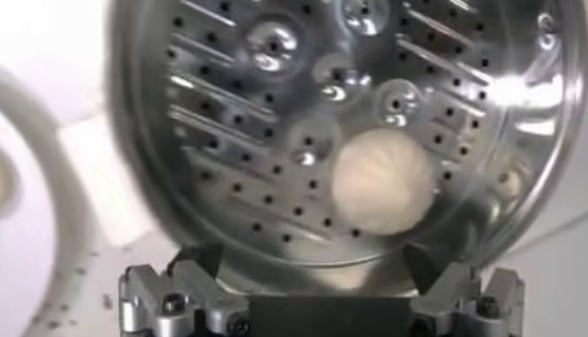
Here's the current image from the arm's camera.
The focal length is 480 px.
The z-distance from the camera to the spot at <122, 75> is 25.8 centimetres.
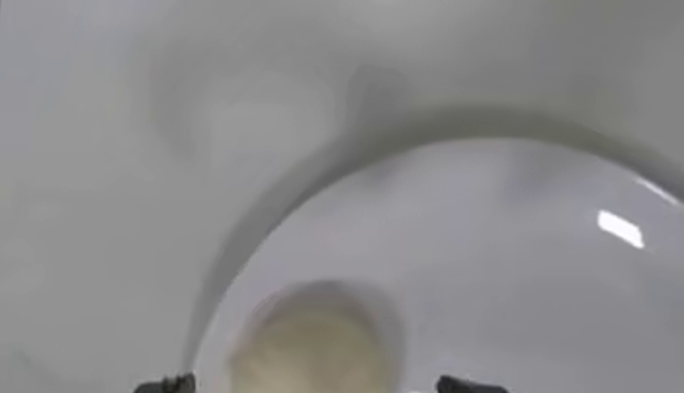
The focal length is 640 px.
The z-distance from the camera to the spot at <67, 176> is 34.5 centimetres.
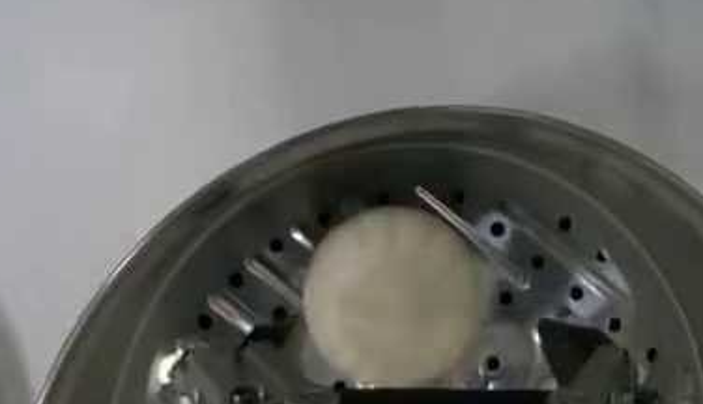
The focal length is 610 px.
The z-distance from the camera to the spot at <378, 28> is 43.8 centimetres.
